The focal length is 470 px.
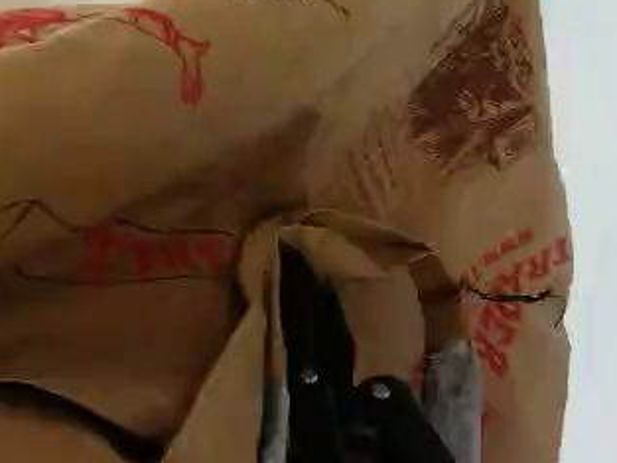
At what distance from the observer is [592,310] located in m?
1.113

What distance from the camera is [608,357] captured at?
108.3 cm

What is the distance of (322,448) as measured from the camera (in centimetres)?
11.4

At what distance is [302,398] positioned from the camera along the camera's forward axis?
4.96 inches

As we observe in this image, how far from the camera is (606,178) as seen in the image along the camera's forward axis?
3.486ft

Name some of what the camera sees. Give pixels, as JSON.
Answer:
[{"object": "grocery bag", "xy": [468, 115]}]

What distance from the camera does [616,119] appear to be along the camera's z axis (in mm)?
1026
